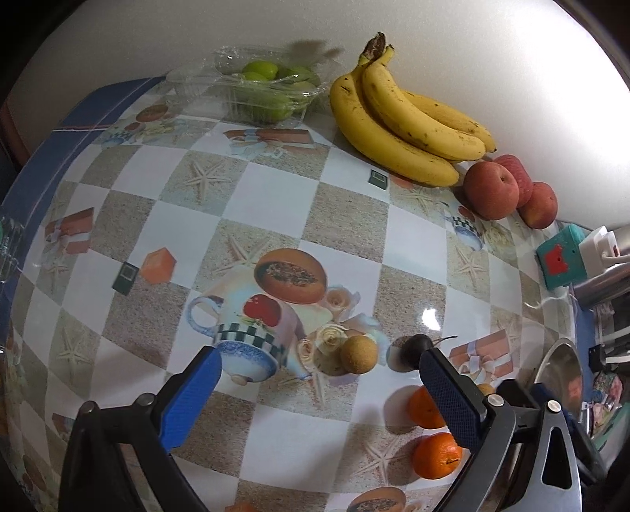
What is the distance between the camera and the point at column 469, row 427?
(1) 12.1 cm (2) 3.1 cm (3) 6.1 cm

(3)

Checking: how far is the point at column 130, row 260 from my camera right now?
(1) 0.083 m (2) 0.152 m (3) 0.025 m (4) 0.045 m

(2)

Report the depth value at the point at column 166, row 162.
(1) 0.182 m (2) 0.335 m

(1)

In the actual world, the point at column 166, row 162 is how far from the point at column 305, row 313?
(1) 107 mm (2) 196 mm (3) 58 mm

(2)

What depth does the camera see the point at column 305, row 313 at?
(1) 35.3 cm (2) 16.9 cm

(2)

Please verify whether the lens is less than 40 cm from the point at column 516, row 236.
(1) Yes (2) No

(1)

